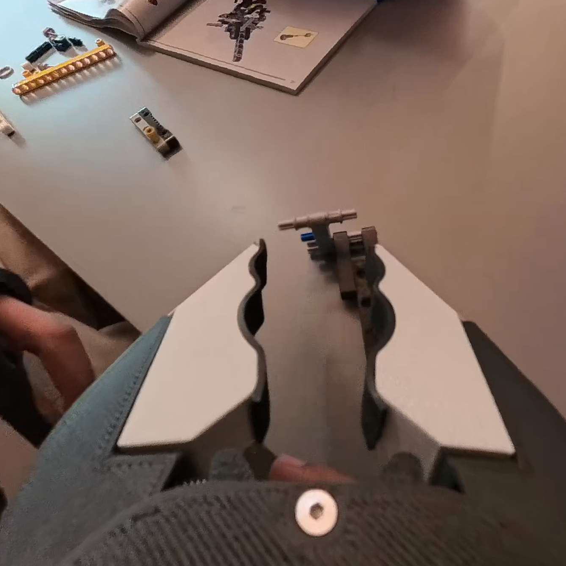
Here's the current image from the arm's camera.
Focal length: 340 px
Would you say the open instruction booklet at x=255, y=40 or the yellow beam at x=64, y=71 is farther from the camera? Answer: the yellow beam
Is the camera more than 20 centimetres away from pixel x=103, y=262? Yes or no? Answer: yes
Identify whichever of the grey table at x=529, y=176 and pixel x=154, y=338 lies farther from the camera. Answer: the grey table at x=529, y=176
Range to pixel x=35, y=408? No need to be exact. Spell it out. Answer: fifteen centimetres
I need to know which is nearer the camera, pixel x=522, y=77 or pixel x=369, y=337. Answer: pixel x=369, y=337
